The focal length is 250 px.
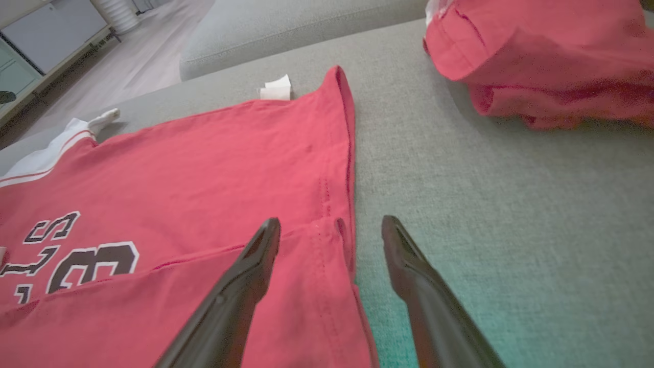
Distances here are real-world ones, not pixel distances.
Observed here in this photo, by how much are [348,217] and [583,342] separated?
11.1 centimetres

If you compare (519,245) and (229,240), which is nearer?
(519,245)

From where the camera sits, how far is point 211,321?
62mm

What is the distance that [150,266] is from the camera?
15.2cm

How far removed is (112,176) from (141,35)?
9.916 ft

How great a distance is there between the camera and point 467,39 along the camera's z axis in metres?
0.152

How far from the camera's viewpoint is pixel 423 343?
0.066 meters

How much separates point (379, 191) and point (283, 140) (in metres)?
0.086

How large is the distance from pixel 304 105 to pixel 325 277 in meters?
0.150

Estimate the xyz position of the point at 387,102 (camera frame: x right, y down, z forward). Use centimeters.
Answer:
(4.6, -7.8, 19.2)

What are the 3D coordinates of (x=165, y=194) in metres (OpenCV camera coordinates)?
(-0.121, -0.007, 0.185)

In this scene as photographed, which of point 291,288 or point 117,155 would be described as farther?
point 117,155

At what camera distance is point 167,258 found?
0.496 ft

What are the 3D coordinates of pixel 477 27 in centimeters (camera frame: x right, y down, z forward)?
(9.2, -10.9, 15.0)

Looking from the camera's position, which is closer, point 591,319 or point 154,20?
point 591,319

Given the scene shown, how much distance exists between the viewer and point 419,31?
26.6 cm

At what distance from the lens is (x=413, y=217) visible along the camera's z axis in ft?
0.447

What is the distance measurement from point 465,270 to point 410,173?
0.062 m

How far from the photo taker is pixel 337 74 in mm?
189

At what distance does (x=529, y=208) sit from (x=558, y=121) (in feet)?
0.191

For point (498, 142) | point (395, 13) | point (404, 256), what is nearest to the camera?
point (404, 256)

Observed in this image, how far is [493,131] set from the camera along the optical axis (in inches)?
6.14

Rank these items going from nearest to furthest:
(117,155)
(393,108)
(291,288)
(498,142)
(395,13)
(291,288)
(498,142)
(393,108)
(117,155)
(395,13)
